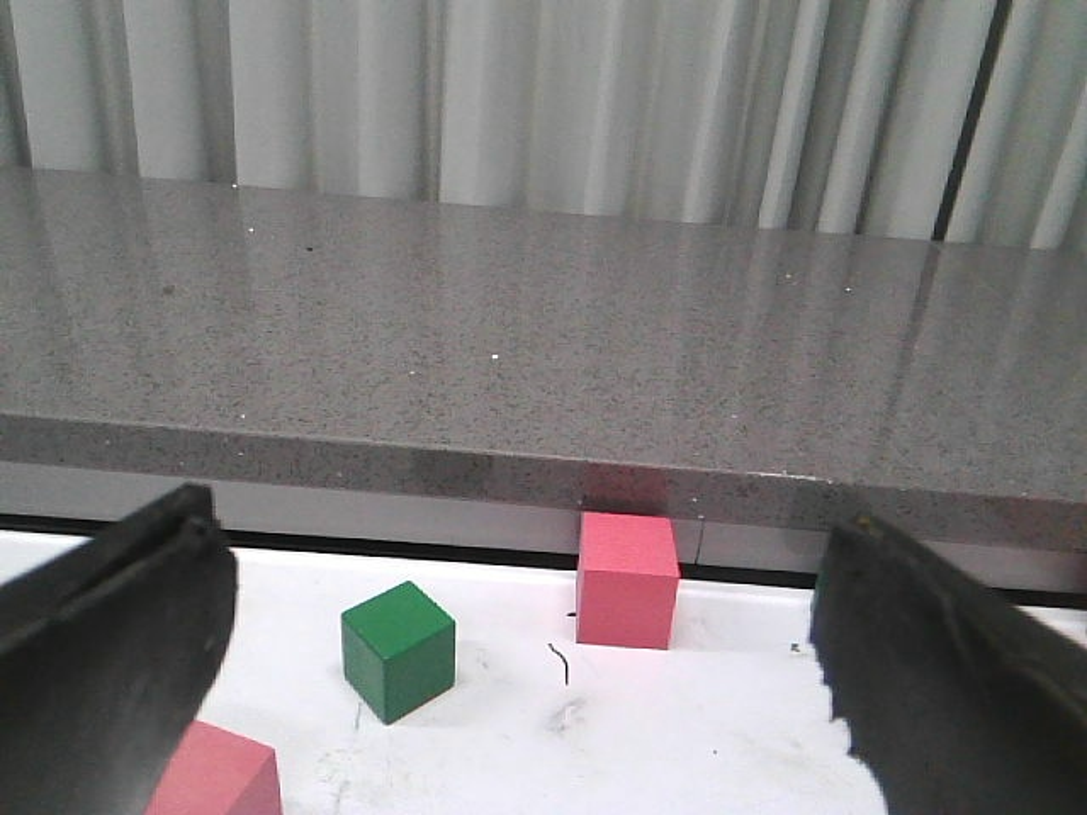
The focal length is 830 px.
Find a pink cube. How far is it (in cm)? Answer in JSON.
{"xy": [629, 567], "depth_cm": 51.2}
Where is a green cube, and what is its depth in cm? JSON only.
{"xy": [398, 635], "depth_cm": 46.4}
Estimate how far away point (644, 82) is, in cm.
107.6
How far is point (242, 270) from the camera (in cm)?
84.0
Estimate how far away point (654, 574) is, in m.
0.508
